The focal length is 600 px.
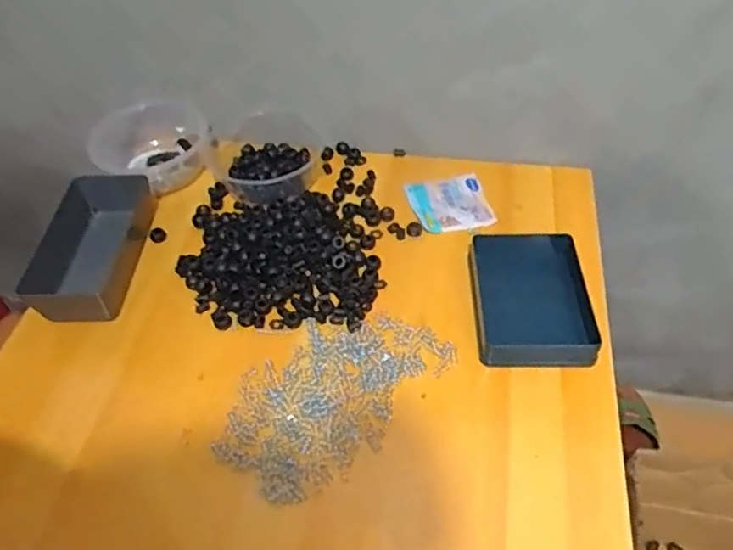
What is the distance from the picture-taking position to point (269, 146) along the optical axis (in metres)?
0.74

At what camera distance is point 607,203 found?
2.567ft

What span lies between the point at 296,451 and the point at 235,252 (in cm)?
22.7

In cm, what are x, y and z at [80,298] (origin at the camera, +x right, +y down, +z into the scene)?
(-26.9, 2.2, 55.9)

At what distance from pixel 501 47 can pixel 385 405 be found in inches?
17.23

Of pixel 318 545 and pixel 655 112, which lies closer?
pixel 318 545

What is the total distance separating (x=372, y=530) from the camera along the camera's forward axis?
45.8cm

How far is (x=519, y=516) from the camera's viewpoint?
18.36 inches

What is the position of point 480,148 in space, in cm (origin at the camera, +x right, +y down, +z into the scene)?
(14.8, -16.5, 77.5)

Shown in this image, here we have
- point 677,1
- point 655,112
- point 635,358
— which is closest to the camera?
point 677,1

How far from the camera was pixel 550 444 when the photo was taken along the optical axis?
0.51 m

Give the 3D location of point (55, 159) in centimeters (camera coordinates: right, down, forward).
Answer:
(-45.8, -17.0, 87.8)

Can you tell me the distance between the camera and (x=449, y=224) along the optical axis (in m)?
0.68

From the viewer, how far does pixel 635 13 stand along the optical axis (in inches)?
24.86

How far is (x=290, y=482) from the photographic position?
48.6 cm

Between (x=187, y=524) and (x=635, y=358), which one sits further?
(x=635, y=358)

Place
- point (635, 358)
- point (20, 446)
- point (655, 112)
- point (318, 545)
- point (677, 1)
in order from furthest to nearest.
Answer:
point (635, 358) > point (655, 112) > point (677, 1) > point (20, 446) > point (318, 545)

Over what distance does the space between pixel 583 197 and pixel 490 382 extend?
10.83 inches

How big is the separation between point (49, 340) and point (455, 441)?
0.39 meters

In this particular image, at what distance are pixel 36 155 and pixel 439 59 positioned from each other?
60.1 cm

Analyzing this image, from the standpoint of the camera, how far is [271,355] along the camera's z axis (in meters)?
0.56
